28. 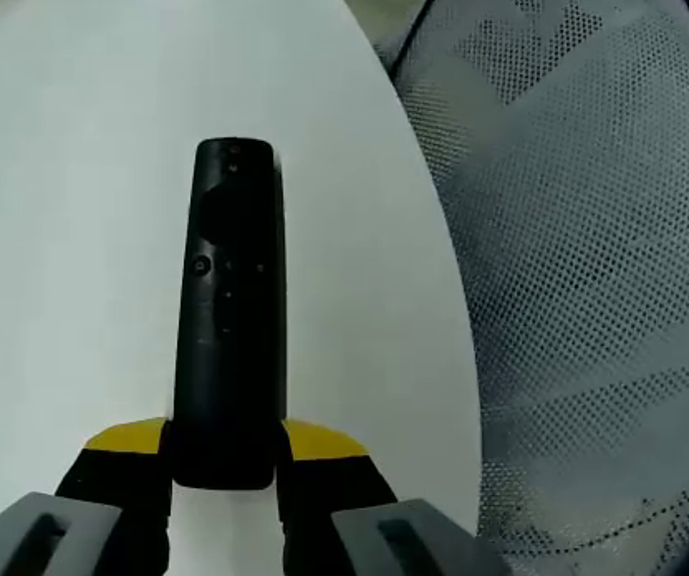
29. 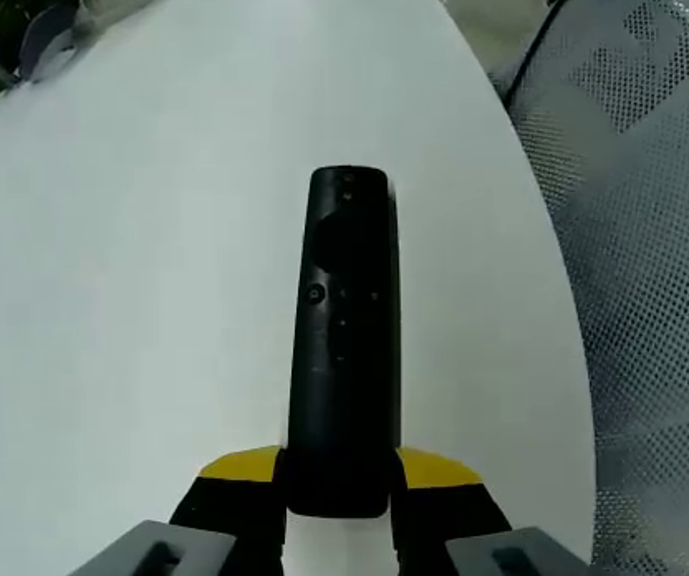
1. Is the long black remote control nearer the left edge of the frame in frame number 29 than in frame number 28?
No
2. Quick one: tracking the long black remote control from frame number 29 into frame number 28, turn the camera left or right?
Left
